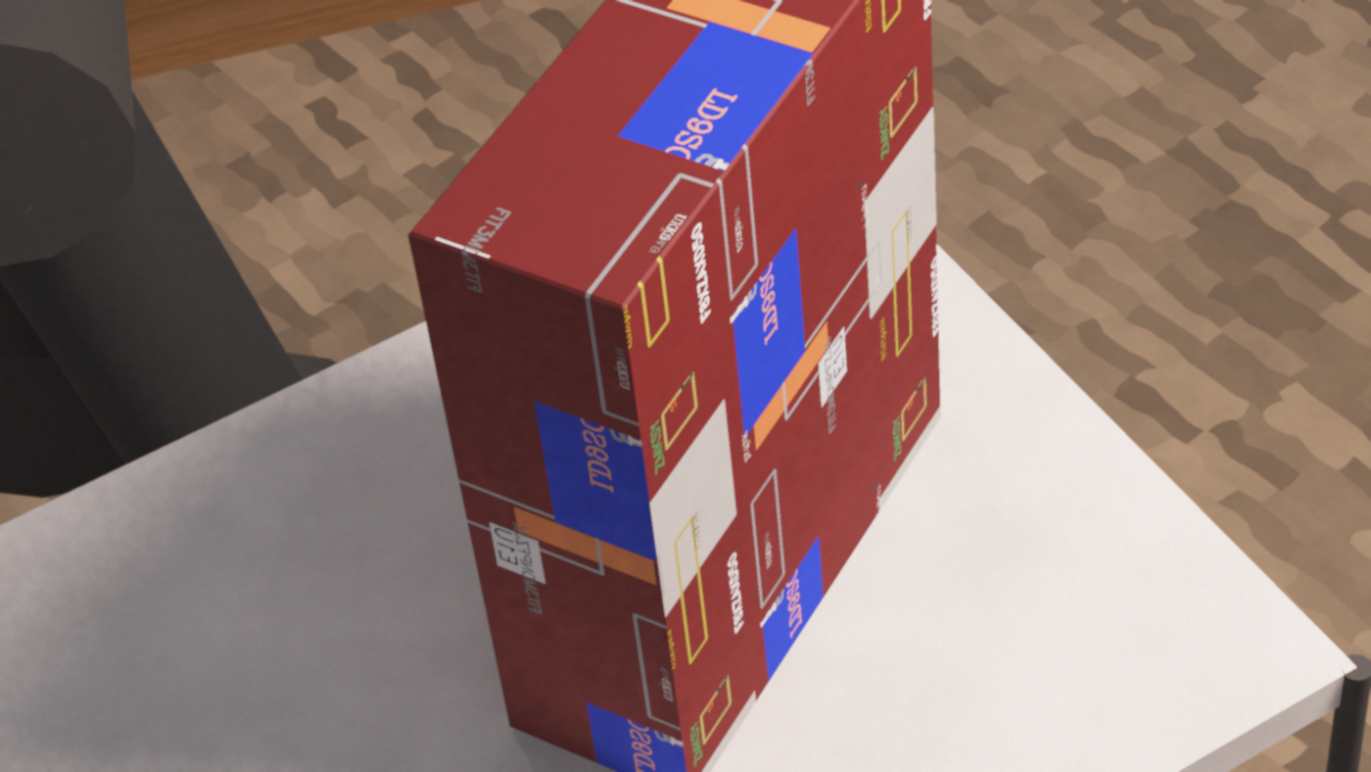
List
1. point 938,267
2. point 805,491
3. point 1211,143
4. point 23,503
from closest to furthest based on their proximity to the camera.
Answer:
point 805,491 < point 938,267 < point 23,503 < point 1211,143

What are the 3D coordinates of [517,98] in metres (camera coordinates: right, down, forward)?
(-0.143, -0.244, 2.539)

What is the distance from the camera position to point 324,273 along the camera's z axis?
2.41 metres

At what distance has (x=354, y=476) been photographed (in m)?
0.92

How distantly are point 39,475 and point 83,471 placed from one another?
1.9cm

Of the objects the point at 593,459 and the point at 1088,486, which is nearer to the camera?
the point at 593,459

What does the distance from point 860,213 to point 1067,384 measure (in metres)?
0.15

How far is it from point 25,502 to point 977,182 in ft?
2.61

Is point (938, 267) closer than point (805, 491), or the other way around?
point (805, 491)

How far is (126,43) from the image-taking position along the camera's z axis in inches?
42.19

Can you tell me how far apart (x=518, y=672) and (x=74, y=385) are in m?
0.40

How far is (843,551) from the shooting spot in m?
0.88

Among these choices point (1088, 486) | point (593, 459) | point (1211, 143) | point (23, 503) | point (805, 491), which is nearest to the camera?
point (593, 459)

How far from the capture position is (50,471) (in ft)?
4.21

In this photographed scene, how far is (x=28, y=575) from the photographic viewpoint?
90.7 cm

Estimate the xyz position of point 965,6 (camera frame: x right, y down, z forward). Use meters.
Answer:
(0.241, -0.327, 2.573)

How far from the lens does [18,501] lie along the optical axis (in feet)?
7.46

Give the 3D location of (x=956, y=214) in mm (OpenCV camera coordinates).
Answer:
(218, -138, 2402)

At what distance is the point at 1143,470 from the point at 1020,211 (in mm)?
1514

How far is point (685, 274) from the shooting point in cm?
71.0

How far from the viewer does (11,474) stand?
128.1 centimetres

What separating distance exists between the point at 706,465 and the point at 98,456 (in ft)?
1.91
